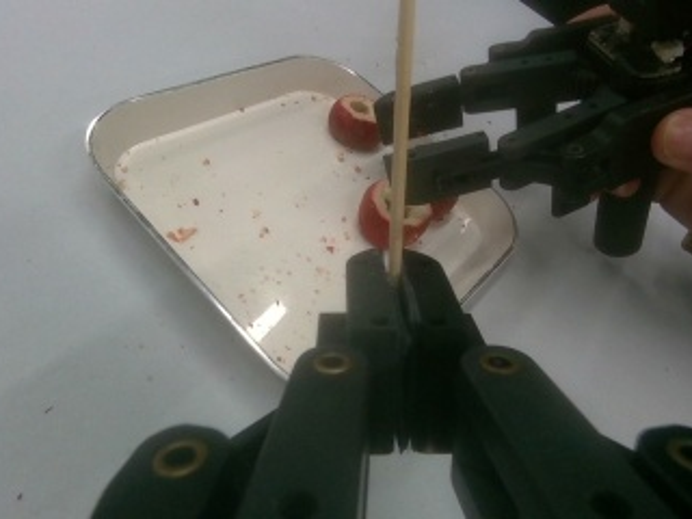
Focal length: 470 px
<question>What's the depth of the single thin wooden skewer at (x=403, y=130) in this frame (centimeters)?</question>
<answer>Roughly 8.6 centimeters from the viewpoint.</answer>
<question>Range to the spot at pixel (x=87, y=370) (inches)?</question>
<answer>I'd say 5.6 inches.</answer>
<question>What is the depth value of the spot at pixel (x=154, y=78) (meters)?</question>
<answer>Maybe 0.230 meters.</answer>
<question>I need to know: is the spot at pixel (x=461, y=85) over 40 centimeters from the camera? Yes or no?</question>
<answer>no</answer>
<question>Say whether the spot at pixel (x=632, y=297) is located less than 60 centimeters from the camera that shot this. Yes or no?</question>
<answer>yes</answer>
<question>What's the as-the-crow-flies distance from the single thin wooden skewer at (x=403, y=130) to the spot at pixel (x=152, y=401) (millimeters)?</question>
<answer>I get 113 millimeters.</answer>
